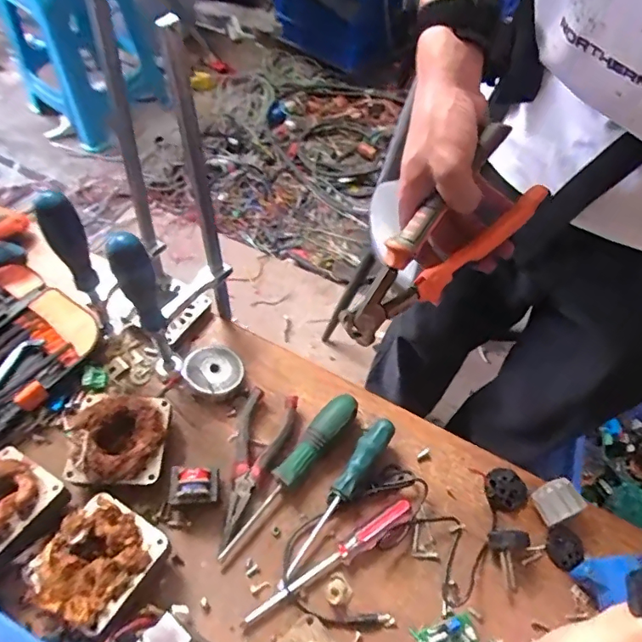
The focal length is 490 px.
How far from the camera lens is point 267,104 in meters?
2.03

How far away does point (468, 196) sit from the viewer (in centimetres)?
34.7

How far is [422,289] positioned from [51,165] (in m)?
1.73

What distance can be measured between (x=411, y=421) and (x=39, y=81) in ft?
6.71

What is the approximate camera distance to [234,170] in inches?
67.12

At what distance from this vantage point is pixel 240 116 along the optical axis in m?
1.91

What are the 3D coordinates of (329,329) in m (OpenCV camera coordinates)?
(0.022, 0.024, 1.338)

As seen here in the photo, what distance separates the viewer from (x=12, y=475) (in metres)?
0.41

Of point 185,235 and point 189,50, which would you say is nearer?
point 185,235

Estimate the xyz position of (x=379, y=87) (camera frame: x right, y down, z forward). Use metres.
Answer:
(0.244, -0.977, 2.040)

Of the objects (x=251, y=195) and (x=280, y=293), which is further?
(x=251, y=195)

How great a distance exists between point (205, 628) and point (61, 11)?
208.4 cm

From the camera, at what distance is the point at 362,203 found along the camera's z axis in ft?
5.60

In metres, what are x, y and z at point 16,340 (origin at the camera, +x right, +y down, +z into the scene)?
(-0.319, 0.021, 0.511)

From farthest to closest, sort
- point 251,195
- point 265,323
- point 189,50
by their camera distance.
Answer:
point 189,50
point 251,195
point 265,323

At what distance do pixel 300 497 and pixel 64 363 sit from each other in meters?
0.27

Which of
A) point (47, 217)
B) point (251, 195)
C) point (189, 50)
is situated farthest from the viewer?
point (189, 50)

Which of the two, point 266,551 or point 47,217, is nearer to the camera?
point 47,217

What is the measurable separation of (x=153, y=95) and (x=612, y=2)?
201.2cm

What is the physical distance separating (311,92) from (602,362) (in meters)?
1.83

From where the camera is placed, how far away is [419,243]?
375mm

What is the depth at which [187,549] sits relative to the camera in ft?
1.42

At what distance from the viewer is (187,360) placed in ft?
1.68
